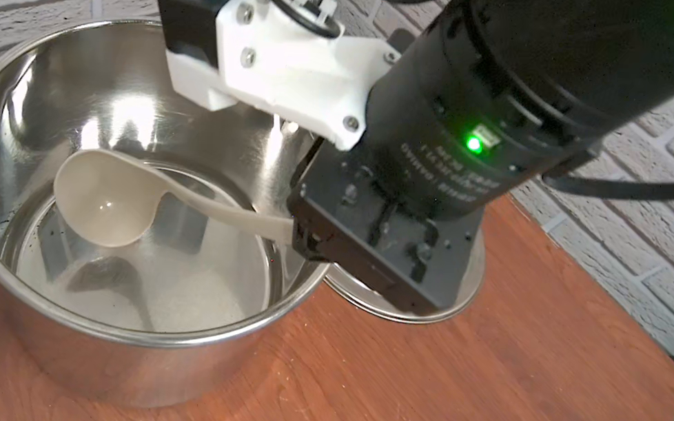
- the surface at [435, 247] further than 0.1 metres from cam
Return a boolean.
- True
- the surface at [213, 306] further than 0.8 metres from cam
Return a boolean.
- False
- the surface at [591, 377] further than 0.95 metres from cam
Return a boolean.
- False
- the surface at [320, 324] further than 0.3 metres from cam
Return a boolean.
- True
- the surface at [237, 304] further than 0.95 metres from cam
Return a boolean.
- False
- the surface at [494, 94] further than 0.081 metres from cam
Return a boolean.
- True
